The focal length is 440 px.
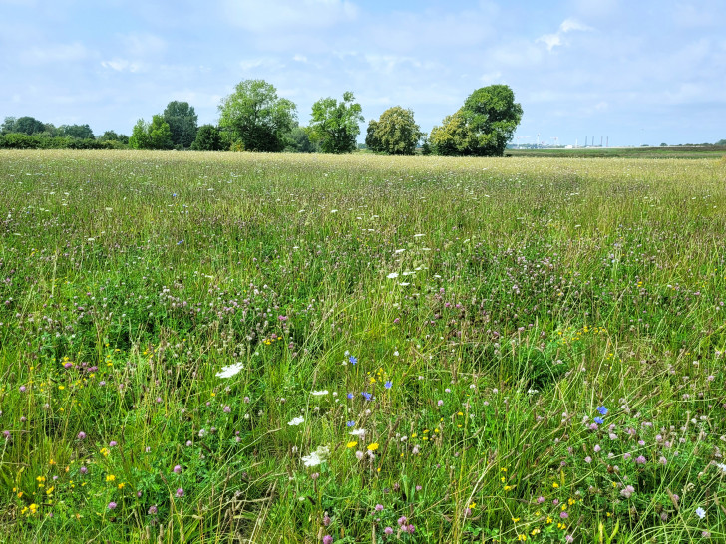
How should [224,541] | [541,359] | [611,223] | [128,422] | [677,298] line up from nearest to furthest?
1. [224,541]
2. [128,422]
3. [541,359]
4. [677,298]
5. [611,223]

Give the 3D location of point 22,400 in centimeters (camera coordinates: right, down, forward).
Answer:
(-166, 63, 214)

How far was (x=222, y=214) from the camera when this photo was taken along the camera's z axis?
6.09m

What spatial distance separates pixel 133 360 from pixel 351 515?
5.19 feet

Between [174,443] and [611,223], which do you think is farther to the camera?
[611,223]

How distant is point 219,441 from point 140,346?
1231 millimetres

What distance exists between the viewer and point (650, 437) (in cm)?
187

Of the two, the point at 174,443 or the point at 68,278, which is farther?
the point at 68,278

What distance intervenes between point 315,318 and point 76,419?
1.48 metres

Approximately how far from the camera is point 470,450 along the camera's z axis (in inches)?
75.1

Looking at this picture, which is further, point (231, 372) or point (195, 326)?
point (195, 326)

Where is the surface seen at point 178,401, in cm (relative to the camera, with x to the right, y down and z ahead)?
(-89, 62, 210)

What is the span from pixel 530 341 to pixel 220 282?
2.45 meters

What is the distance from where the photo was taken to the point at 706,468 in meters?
1.55

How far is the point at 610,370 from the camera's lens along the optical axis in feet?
7.96

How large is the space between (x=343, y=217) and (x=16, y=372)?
414cm

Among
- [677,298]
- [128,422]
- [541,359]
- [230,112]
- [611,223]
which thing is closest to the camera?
[128,422]

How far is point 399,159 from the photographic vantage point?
96.8 ft

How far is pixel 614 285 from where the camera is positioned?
145 inches

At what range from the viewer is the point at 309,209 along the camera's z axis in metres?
6.68

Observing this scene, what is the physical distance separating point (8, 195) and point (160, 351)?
7035 millimetres

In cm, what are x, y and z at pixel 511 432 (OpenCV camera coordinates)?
(67, 72, 197)

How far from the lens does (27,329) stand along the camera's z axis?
9.16 feet
